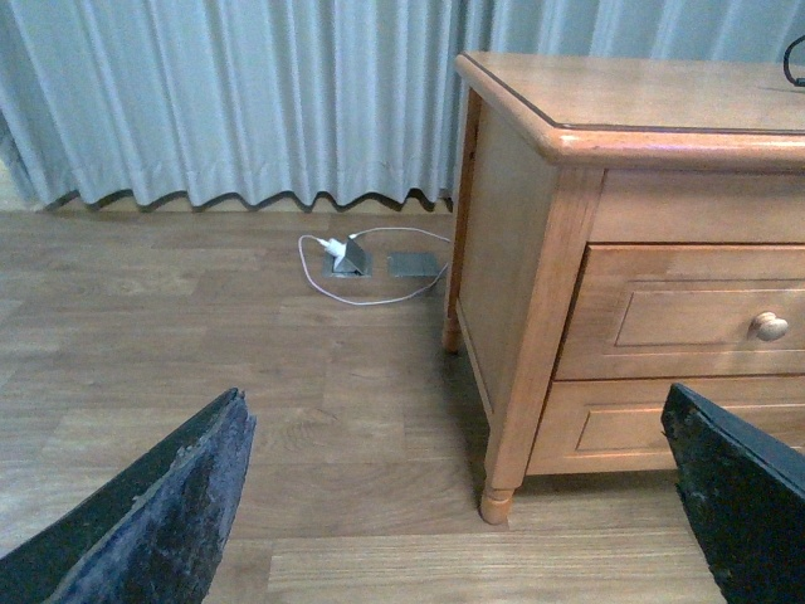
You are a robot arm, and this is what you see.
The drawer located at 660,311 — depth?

46.1 centimeters

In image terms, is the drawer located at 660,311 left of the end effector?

No

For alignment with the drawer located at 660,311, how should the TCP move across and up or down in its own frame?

23.0 centimeters to the right / 16.6 centimeters down

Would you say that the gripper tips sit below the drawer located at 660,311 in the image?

Yes

